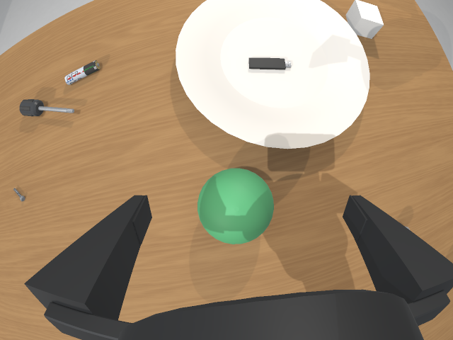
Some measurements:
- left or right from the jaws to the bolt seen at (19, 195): left
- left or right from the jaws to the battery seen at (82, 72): left
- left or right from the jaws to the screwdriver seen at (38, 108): left
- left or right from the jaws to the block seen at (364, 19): right
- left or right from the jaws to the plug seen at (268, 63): right
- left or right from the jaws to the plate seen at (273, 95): right
